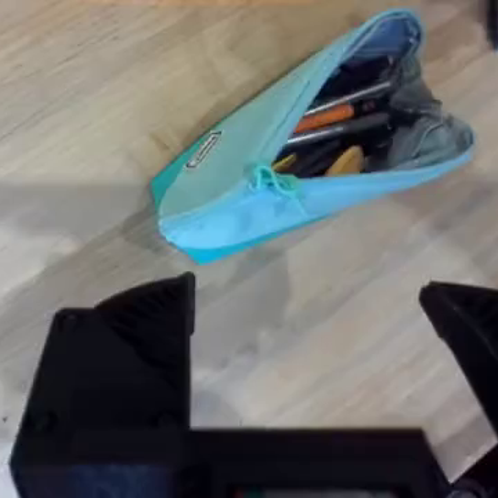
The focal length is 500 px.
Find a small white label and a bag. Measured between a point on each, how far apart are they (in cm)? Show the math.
Small white label: pixel (213, 139), depth ~ 35.6 cm
Bag: pixel (231, 201), depth ~ 31.0 cm
Gap across the image ~ 5.0 cm
Depth gap = 35.6 - 31.0 = 4.6 cm
Distance = sqrt(gap across the image**2 + depth gap**2) = sqrt(5.0**2 + 4.6**2) = 6.8 cm
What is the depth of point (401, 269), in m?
0.442
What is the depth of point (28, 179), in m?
0.362
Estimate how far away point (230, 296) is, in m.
0.403
